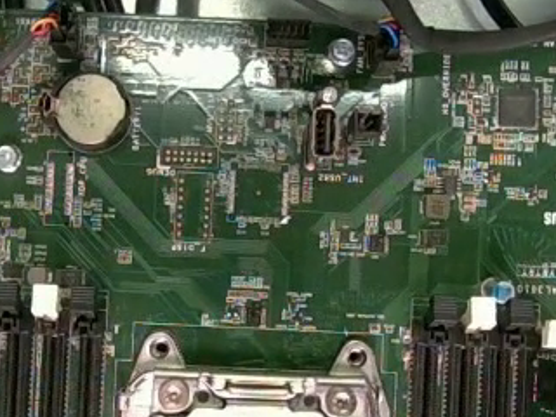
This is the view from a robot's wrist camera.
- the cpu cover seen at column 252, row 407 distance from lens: 18.5cm
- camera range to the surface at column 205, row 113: 20.1cm
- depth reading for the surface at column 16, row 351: 18.4cm
